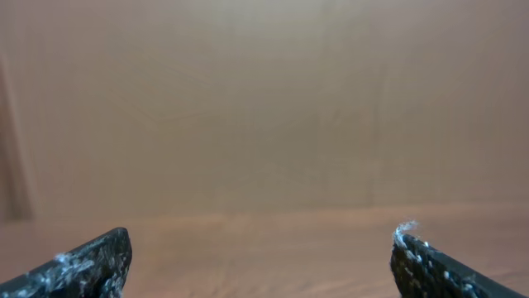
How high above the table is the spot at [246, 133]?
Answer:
18 centimeters
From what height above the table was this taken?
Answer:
30 centimeters
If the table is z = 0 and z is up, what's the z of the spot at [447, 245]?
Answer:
0 centimeters
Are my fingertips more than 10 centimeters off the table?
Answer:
Yes
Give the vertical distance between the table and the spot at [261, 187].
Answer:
5 centimeters
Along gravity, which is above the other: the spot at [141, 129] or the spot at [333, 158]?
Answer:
The spot at [141, 129]
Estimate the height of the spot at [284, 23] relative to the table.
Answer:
41 centimeters
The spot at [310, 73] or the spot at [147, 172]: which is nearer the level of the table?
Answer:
The spot at [147, 172]
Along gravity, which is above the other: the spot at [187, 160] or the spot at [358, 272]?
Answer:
The spot at [187, 160]
